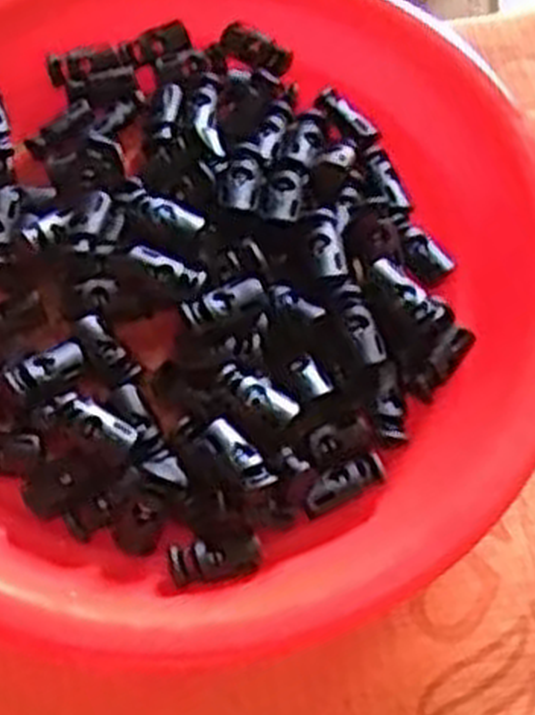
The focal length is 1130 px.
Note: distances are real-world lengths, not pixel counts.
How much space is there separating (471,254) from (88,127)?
14.2 cm

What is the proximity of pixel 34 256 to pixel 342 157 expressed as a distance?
0.370 ft

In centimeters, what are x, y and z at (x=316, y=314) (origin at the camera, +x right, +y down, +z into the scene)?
(1.6, -1.4, 36.9)

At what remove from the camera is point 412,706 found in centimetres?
35.1

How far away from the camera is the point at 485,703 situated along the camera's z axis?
353mm

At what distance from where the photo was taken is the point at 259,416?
0.351 m

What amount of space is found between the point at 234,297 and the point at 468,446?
0.283 ft

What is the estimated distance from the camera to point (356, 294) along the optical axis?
1.212ft

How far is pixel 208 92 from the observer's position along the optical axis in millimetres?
414

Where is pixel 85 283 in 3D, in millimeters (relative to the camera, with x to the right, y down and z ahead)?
(-61, -25, 377)

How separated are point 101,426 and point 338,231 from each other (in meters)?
0.104

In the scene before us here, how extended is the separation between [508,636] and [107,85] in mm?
235

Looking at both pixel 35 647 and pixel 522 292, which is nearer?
pixel 35 647

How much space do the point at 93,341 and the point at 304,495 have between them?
0.086 m

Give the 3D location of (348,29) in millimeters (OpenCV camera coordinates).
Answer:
(30, -120, 415)

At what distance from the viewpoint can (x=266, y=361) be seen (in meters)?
0.363

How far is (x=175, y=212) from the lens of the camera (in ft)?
1.247

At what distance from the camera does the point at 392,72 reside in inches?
16.13

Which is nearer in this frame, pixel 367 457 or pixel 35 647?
pixel 35 647

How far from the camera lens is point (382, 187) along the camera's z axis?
0.396 m
